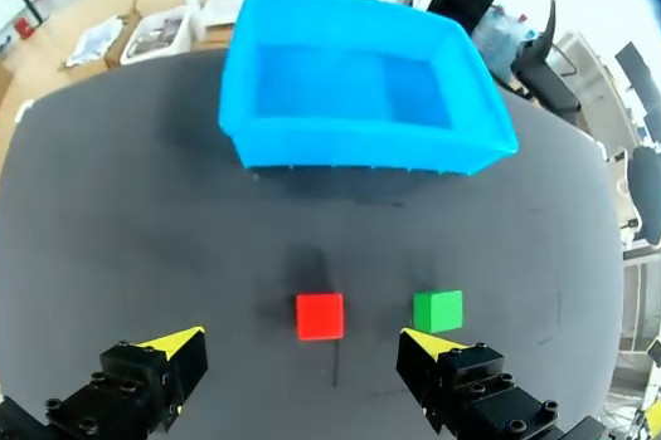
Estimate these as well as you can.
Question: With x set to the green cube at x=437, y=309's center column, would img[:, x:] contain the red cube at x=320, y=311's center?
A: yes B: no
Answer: B: no

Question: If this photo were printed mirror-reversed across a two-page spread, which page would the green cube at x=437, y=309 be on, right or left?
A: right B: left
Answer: B: left

